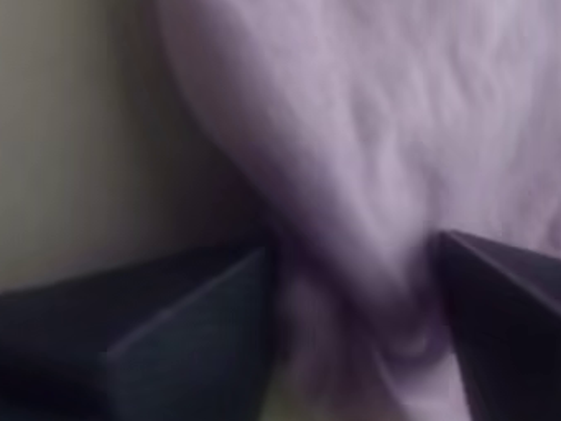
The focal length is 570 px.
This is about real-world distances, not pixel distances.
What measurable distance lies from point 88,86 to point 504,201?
0.312 feet

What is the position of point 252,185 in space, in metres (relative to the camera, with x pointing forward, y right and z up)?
(0.111, -0.005, 0.005)

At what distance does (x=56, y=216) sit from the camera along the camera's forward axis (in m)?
0.10

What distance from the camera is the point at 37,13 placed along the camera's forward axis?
0.10 metres

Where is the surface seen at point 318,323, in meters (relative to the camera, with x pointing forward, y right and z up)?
(0.114, 0.007, -0.023)

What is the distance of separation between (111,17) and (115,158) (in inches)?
1.11

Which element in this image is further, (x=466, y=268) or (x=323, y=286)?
(x=323, y=286)

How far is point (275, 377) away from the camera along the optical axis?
0.12 metres

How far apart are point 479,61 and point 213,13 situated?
61 mm

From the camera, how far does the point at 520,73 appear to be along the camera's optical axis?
0.12 metres

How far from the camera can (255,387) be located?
102mm

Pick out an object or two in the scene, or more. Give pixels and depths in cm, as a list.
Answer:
- t-shirt (402, 17): 11.3 cm

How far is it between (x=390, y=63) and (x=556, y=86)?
0.159 ft

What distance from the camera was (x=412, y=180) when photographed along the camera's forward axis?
0.12m

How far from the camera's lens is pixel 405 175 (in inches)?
4.52

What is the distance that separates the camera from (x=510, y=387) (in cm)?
7.4

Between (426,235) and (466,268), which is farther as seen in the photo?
(426,235)

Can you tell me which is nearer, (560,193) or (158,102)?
(158,102)
